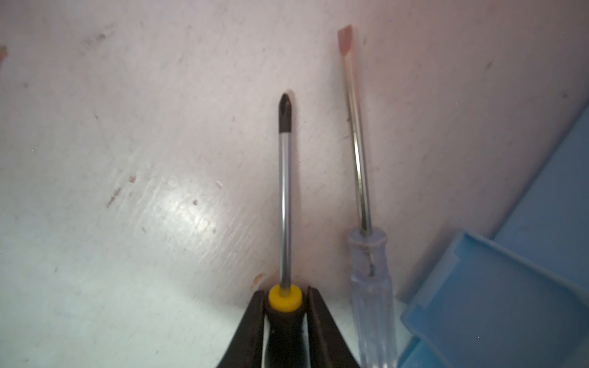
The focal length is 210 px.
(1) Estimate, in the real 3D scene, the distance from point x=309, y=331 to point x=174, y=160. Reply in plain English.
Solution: Taking depth into account, point x=309, y=331 and point x=174, y=160 are 3.4 in apart.
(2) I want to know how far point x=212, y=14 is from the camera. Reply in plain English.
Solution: The distance between the camera and point x=212, y=14 comes out to 2.8 in.
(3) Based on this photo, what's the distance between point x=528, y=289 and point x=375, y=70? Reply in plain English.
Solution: The actual distance between point x=528, y=289 and point x=375, y=70 is close to 3.3 in.
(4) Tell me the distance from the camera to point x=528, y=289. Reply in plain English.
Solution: The camera sees point x=528, y=289 at a depth of 2.6 in.
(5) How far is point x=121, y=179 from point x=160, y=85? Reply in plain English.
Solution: Measured in 3D, the distance from point x=121, y=179 to point x=160, y=85 is 1.5 in.
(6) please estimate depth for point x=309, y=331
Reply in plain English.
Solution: The camera is separated from point x=309, y=331 by 3.4 in.
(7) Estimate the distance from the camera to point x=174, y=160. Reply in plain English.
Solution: Along the camera's viewing axis, point x=174, y=160 is 3.2 in out.
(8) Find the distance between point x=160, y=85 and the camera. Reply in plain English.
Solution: As far as I can tell, point x=160, y=85 is 2.9 in from the camera.
